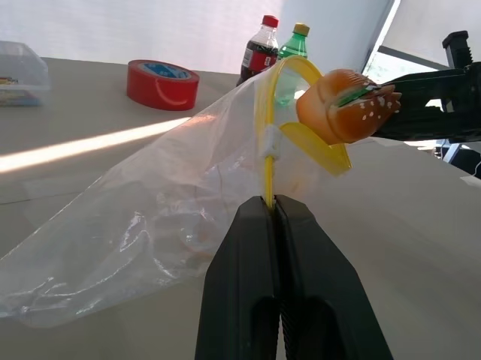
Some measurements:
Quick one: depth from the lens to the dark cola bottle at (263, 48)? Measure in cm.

53.1 centimetres

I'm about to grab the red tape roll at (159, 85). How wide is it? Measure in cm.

10.6 centimetres

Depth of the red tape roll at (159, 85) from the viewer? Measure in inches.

17.5 inches

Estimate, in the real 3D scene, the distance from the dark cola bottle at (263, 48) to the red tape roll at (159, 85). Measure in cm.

20.8 centimetres

